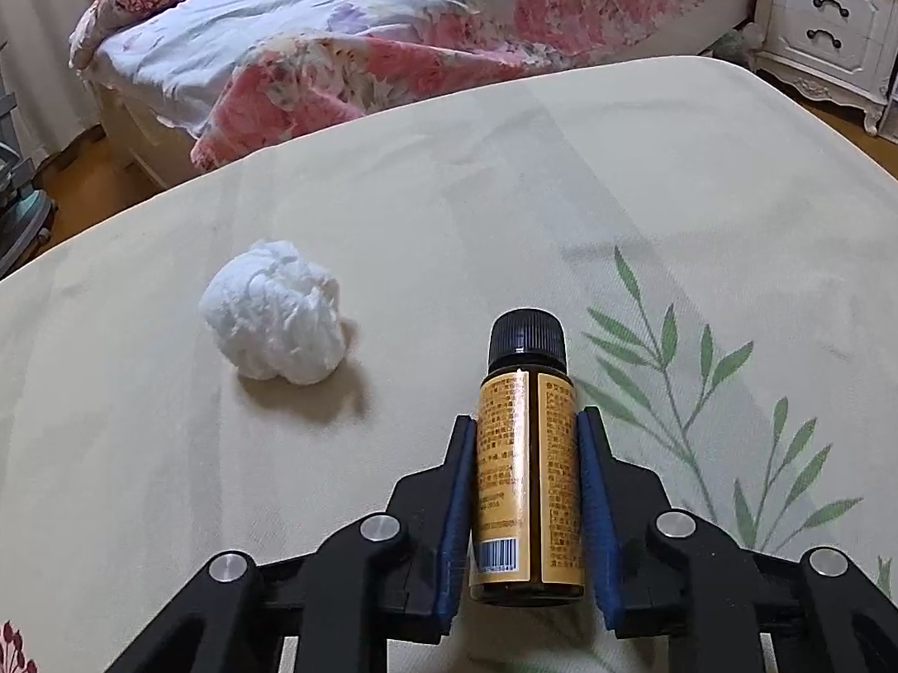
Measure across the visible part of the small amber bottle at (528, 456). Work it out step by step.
Actual size: about 2.1 cm
Endpoints: (475, 458), (578, 456)
Apparent size = sqrt((578 - 475)^2 + (458 - 456)^2) = 103 px
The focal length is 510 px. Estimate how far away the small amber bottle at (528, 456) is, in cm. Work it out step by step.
Distance from the camera = focal length * actual size / apparent size = 510 * 2.1 / 103 = 10.4 cm
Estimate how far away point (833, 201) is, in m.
0.19
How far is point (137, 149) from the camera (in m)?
1.25
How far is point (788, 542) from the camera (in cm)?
10.8
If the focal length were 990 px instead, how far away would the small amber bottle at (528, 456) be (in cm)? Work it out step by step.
Distance from the camera = focal length * actual size / apparent size = 990 * 2.1 / 103 = 20.2 cm
